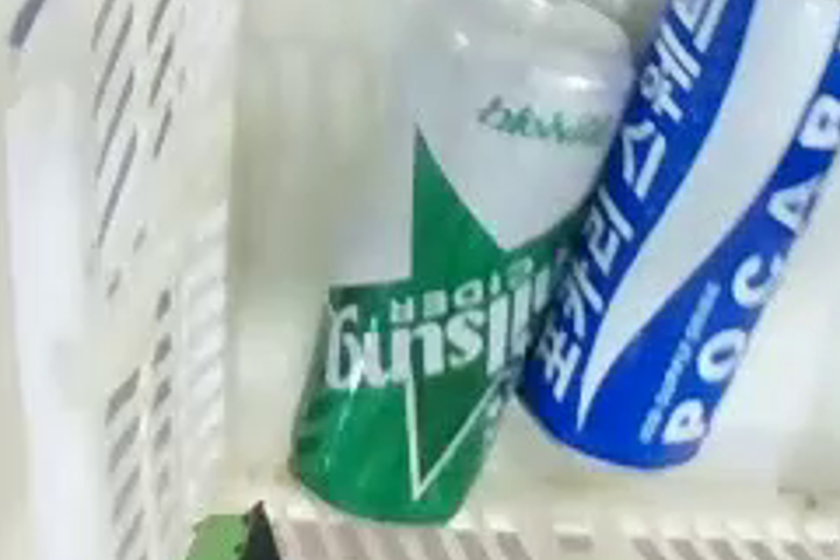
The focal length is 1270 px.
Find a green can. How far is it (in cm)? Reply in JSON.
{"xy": [449, 271], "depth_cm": 30.5}
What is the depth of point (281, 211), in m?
0.327
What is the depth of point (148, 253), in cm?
24.2
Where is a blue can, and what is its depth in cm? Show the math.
Location: (701, 197)
Endpoints: (607, 156), (799, 240)
Size in the image = √((799 − 607)² + (240 − 156)²) = 210 px
Actual size ≈ 4.7 cm
Depth = focal length × actual size / size in the image = 1270 × 4.7 / 210 = 28.4 cm
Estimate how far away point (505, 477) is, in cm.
36.6
